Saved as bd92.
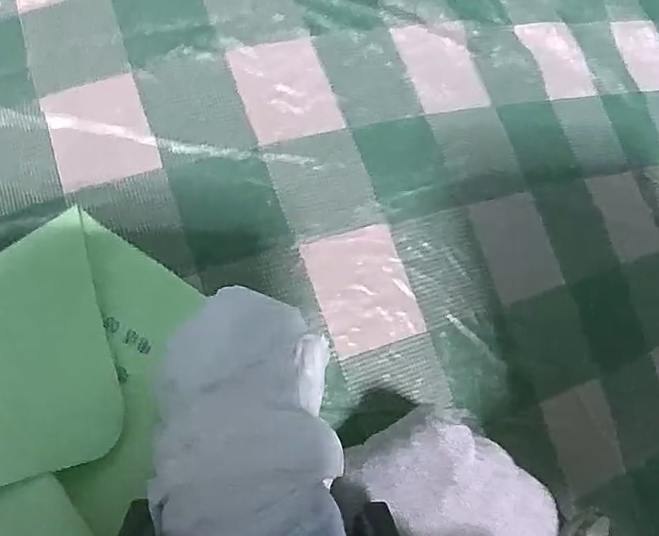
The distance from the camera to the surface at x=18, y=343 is 125 millimetres.
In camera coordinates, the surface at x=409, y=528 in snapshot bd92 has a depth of 115 millimetres.
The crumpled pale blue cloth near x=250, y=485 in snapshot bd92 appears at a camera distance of 99 millimetres.
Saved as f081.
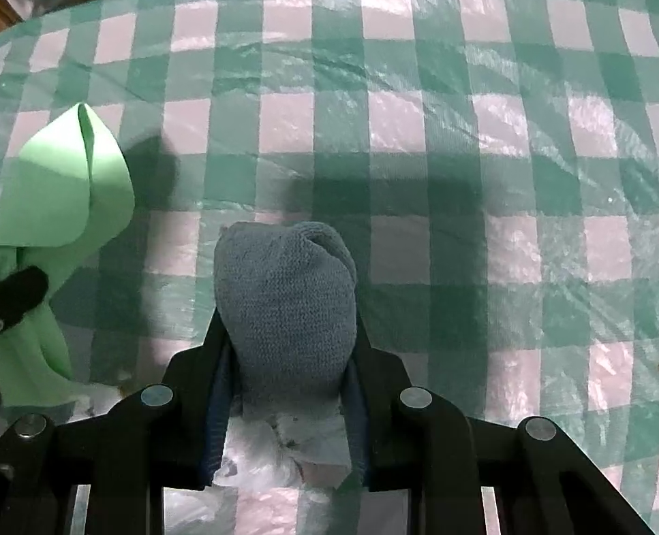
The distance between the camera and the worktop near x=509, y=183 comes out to 205 millimetres.
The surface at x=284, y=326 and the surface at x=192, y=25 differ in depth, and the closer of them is the surface at x=284, y=326.
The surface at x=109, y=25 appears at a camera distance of 222 millimetres.
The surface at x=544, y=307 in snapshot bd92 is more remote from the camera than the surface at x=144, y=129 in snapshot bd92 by 25 millimetres.
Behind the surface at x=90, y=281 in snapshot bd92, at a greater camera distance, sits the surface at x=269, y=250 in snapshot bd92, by 25 millimetres.
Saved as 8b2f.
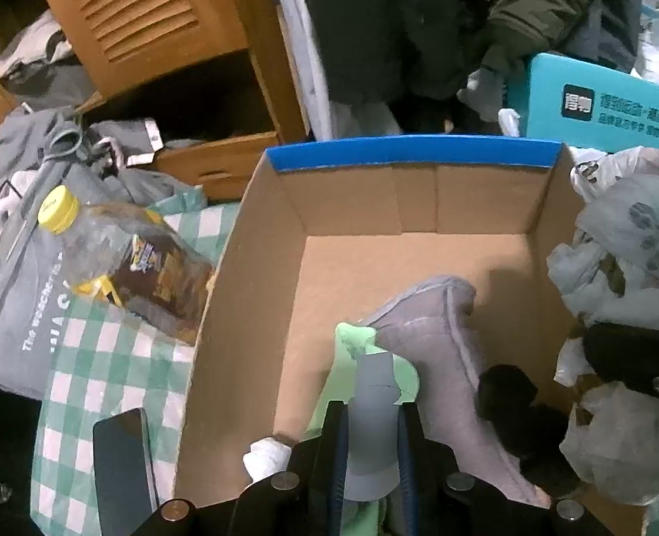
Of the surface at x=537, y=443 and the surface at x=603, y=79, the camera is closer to the surface at x=537, y=443.
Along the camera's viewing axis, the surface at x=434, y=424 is 186 millimetres out.
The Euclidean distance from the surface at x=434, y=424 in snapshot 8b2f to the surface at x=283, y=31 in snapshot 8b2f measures 668 millimetres.
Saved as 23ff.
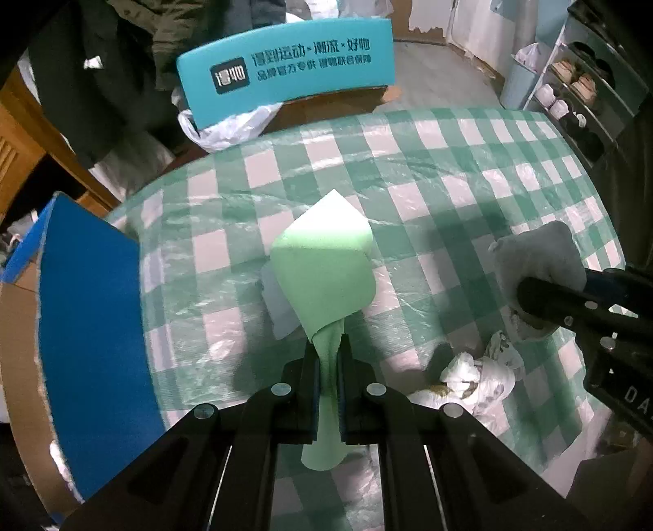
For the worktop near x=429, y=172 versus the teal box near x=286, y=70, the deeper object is the teal box.
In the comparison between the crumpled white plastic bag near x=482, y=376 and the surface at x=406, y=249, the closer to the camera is the crumpled white plastic bag near x=482, y=376.
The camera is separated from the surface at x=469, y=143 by 219 millimetres.
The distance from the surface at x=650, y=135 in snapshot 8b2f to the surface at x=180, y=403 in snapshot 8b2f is 714 millimetres.
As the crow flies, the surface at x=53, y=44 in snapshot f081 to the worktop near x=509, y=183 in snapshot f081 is 315 millimetres.
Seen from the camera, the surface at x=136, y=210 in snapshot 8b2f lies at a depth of 238 millimetres.
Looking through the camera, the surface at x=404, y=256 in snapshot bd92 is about 176 millimetres away.
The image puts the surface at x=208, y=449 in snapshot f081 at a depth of 73 millimetres.
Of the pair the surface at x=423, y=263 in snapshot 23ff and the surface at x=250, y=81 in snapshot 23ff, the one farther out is the surface at x=250, y=81 in snapshot 23ff.
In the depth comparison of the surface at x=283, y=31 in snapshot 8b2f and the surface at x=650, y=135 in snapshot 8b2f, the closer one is the surface at x=650, y=135 in snapshot 8b2f.
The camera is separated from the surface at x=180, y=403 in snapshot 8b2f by 298 millimetres.
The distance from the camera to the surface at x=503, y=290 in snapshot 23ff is 110 millimetres.
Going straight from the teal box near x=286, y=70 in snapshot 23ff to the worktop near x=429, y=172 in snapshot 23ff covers 266 millimetres.
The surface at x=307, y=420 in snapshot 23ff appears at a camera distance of 69 millimetres.
